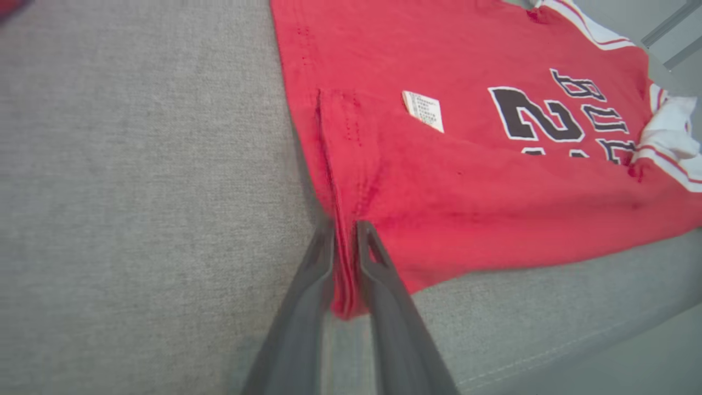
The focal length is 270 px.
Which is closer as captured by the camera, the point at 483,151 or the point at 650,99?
the point at 483,151

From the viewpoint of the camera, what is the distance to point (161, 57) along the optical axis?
129mm

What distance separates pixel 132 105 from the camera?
117 mm

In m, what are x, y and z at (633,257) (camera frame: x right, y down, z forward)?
(0.198, 0.047, 0.181)

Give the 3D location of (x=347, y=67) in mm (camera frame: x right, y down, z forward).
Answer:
(-1, -70, 155)

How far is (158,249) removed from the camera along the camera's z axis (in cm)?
10.3

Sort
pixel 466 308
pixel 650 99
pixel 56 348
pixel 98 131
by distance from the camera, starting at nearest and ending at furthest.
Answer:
pixel 56 348 → pixel 98 131 → pixel 466 308 → pixel 650 99

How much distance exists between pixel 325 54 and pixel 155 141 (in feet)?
0.32

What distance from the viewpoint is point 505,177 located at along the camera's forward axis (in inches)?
5.88

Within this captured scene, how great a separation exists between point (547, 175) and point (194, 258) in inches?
7.44

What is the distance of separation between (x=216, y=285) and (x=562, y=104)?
0.26 meters

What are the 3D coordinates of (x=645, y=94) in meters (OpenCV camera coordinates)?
(0.300, -0.098, 0.261)

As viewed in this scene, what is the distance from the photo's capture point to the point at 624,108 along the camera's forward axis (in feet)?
0.78

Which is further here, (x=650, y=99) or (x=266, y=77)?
(x=650, y=99)

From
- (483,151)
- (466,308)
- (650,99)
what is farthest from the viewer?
(650,99)

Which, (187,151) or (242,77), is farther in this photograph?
(242,77)

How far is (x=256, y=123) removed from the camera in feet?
0.43

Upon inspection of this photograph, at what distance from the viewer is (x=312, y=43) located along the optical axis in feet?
0.51

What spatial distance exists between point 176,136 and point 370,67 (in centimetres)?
10.9

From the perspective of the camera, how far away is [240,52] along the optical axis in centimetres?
14.3

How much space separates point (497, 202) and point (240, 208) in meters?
0.13

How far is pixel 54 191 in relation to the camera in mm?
98

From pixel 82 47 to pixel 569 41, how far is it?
0.37 m
